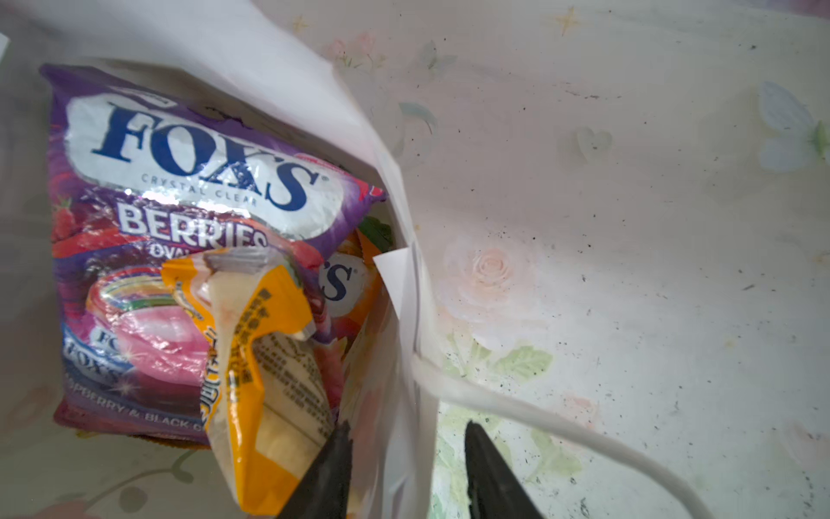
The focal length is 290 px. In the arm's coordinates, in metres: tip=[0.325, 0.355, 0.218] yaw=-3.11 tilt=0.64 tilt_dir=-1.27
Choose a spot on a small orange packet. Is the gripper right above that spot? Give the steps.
Small orange packet: pixel (260, 359)
Going straight down, the gripper lands at: (442, 360)
Offset right in the picture ~ -0.043 m
Offset up in the picture ~ 0.025 m
Picture right, in the arm's axes = (cos(yaw), sin(yaw)) = (cos(-3.11), sin(-3.11)) = (-1.000, -0.032)
Picture up, in the arm's axes = (-sin(yaw), cos(yaw)) = (0.032, -1.000)
Move = offset right * picture right + offset up * picture up = -0.043 * (-1.000, -0.032) + 0.025 * (0.032, -1.000) = (0.044, -0.024) m
New position = tip + move = (0.325, 0.355) + (0.044, -0.024) = (0.369, 0.331) m
Distance to move = sqrt(0.044**2 + (-0.024)**2) = 0.050 m
Lined up (within 0.02 m)? 0.050 >= 0.02, so no
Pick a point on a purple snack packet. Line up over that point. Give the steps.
Purple snack packet: pixel (180, 188)
Going straight down, the gripper lands at: (442, 360)
Offset right in the picture ~ -0.074 m
Offset up in the picture ~ 0.079 m
Picture right, in the arm's axes = (cos(yaw), sin(yaw)) = (cos(-3.11), sin(-3.11)) = (-1.000, -0.032)
Picture up, in the arm's axes = (-sin(yaw), cos(yaw)) = (0.032, -1.000)
Move = offset right * picture right + offset up * picture up = -0.074 * (-1.000, -0.032) + 0.079 * (0.032, -1.000) = (0.077, -0.077) m
New position = tip + move = (0.325, 0.355) + (0.077, -0.077) = (0.402, 0.278) m
Distance to move = sqrt(0.077**2 + (-0.077)**2) = 0.109 m
Already lined up (within 0.02 m)? 0.109 >= 0.02, so no
